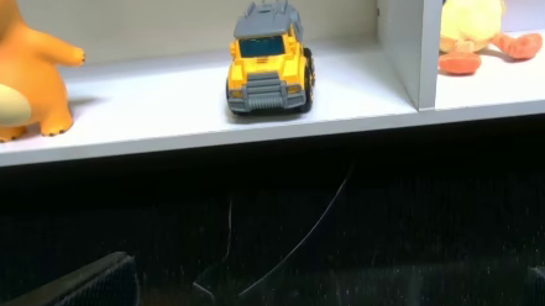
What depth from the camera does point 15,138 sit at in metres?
0.337

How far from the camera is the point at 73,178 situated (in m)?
0.459

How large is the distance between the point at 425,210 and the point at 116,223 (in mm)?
277

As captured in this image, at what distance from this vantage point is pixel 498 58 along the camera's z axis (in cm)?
33.7

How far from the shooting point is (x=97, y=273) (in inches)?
3.51

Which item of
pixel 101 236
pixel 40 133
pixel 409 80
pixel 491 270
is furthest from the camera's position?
pixel 101 236

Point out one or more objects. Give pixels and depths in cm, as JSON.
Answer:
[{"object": "thin pale scratch", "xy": [303, 241], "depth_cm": 31.9}]

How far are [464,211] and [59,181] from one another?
41.2 centimetres

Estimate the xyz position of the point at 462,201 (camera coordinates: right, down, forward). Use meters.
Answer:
(0.162, 0.041, 0.326)

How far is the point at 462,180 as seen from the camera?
0.348m

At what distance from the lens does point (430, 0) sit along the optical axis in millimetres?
245

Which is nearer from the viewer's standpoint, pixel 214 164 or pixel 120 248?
pixel 120 248

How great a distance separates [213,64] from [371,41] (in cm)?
17.0

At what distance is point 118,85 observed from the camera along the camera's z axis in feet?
1.363

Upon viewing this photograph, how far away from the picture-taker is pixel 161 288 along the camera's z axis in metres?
0.305

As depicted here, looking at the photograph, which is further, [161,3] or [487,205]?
[161,3]

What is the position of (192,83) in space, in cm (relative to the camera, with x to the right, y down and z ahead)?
(-7.5, -6.6, 39.0)

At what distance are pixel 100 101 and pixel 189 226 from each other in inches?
5.63
